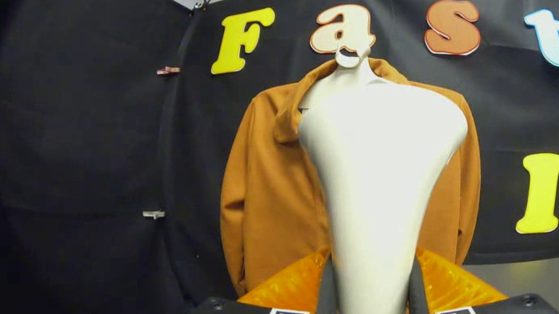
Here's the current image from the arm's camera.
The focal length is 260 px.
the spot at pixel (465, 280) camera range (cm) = 8
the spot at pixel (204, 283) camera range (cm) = 96
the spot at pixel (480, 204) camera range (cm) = 60
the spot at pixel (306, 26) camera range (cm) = 83
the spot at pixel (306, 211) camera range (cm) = 38
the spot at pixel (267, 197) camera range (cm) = 41
